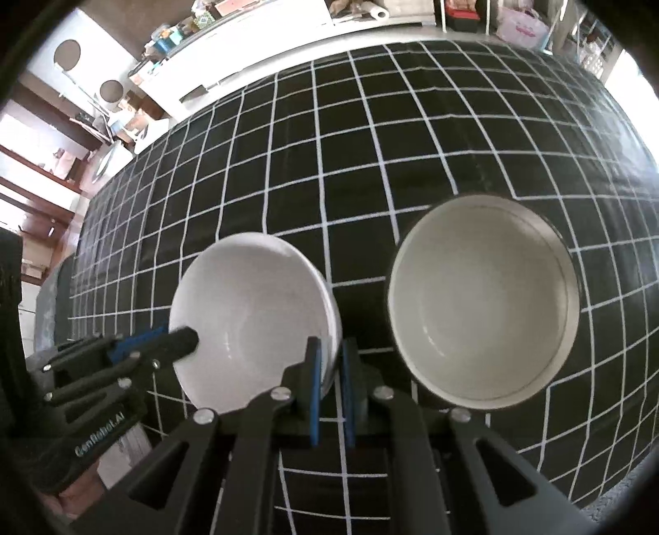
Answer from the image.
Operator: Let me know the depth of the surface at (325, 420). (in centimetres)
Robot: 16.0
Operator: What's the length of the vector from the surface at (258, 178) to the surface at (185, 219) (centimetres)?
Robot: 9.9
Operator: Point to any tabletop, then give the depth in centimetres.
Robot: (371, 136), 20.0 centimeters
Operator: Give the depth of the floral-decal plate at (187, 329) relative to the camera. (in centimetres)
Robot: floral-decal plate not found
